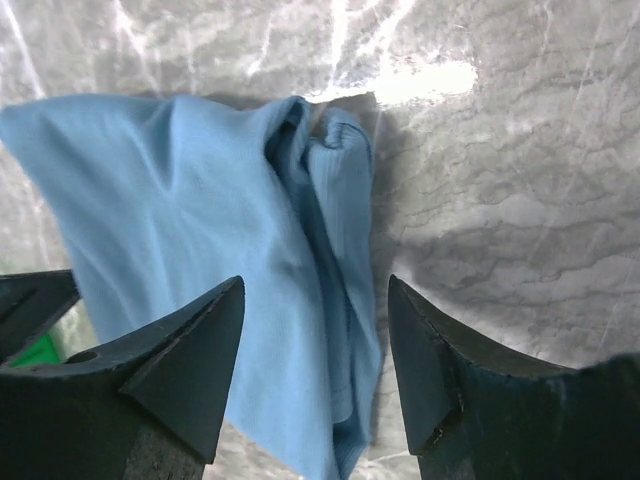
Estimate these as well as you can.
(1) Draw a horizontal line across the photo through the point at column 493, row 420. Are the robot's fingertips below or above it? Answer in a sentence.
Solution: In the photo, the robot's fingertips are above the point at column 493, row 420.
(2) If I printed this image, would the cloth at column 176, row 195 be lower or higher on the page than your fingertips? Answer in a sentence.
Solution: In the image, the cloth at column 176, row 195 appears higher than the fingertips.
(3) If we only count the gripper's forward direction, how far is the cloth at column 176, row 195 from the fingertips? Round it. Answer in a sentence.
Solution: In the gripper's forward direction, the gap from the tips to the cloth at column 176, row 195 measures 2 in.
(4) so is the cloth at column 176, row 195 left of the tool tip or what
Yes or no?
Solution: yes
